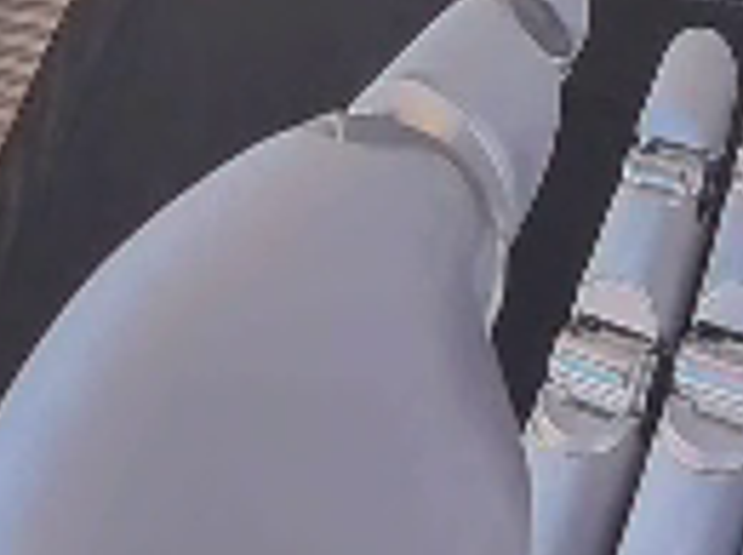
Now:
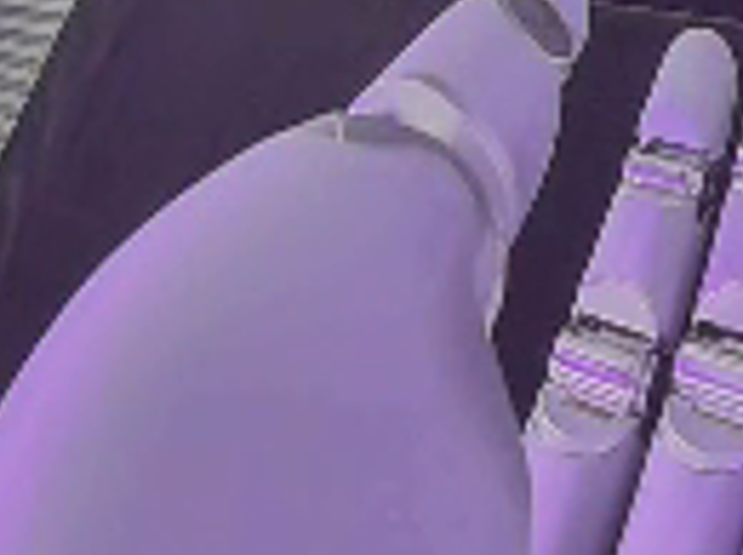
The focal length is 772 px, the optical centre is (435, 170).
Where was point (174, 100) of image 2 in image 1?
[173, 88]
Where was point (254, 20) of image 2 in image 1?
[252, 7]
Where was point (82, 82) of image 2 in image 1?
[82, 73]
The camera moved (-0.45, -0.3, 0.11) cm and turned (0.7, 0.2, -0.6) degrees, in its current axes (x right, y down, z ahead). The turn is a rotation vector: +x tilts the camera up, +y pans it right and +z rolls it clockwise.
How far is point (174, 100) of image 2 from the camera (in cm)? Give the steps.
Match in image 1: (173, 88)
Lens distortion: too large to triangulate
Depth ≈ 102.6 cm
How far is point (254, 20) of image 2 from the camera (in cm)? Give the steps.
Match in image 1: (252, 7)
Lens distortion: too large to triangulate
Depth ≈ 98.5 cm
